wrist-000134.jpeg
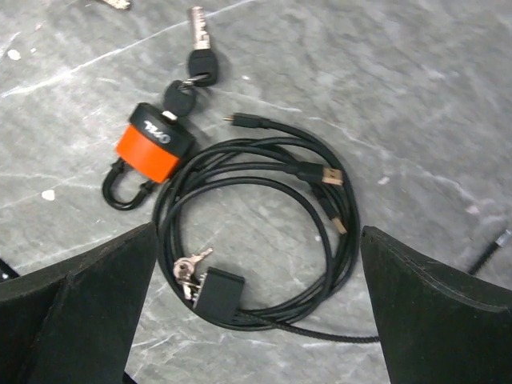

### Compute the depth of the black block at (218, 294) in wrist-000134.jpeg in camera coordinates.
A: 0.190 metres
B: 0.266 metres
B

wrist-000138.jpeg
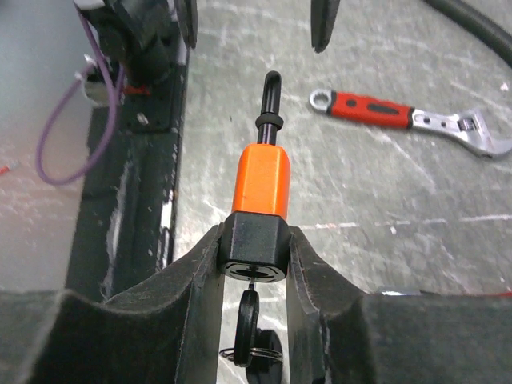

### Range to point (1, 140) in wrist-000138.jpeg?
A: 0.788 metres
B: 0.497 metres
B

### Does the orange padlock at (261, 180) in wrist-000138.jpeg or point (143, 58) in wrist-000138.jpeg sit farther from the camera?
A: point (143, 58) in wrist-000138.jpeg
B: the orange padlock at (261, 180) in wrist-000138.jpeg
A

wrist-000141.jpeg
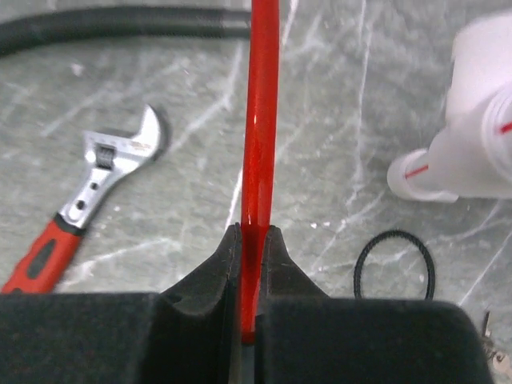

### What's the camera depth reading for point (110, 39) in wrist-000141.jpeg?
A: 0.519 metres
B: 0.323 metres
B

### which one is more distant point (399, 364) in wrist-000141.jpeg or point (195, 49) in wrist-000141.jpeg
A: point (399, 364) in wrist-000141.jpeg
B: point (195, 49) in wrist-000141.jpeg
B

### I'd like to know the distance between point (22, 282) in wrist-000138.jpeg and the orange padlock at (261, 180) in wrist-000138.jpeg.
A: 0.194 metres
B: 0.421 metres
B

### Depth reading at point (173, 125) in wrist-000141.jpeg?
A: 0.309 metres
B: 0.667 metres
A

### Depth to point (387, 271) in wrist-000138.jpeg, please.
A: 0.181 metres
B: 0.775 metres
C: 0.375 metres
C

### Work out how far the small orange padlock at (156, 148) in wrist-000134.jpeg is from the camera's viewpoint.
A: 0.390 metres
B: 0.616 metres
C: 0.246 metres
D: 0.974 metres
C

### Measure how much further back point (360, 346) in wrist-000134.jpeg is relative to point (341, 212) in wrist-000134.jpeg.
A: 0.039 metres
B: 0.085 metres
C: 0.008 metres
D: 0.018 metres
A

